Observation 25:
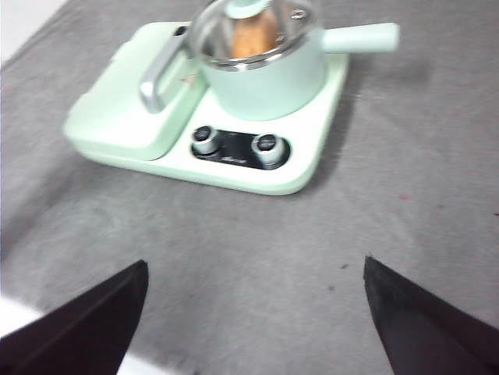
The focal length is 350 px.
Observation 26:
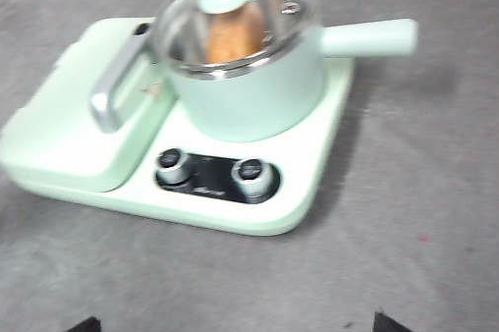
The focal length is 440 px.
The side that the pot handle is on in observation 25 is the right.
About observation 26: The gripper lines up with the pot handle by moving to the right.
